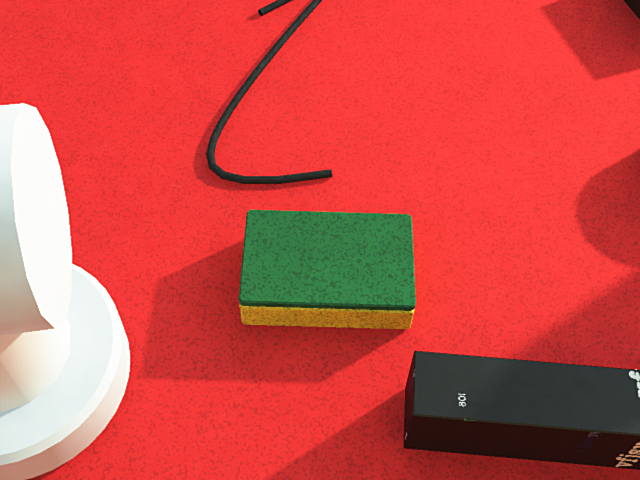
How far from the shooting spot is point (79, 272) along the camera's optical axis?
48.8 cm

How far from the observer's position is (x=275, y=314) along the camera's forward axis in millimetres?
495

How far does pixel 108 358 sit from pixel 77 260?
0.102m

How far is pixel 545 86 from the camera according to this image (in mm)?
630

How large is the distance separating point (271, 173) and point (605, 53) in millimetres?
292

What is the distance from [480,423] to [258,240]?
0.578 ft

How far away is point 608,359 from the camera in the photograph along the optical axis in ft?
1.637

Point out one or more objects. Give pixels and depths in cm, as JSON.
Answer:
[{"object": "sponge", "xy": [327, 269], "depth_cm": 49.7}]

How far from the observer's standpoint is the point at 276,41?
654 millimetres

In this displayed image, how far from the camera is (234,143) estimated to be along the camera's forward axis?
593 millimetres

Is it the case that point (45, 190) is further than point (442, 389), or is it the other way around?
point (442, 389)

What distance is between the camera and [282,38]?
2.125 feet

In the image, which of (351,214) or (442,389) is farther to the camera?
(351,214)

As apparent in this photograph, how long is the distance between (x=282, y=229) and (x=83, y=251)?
0.445 feet

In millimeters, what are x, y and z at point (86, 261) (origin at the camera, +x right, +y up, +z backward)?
(-153, -14, -534)

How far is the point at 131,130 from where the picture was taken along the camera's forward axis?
59.8 cm

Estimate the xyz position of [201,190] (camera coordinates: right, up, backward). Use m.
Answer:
(-0.083, 0.035, -0.568)
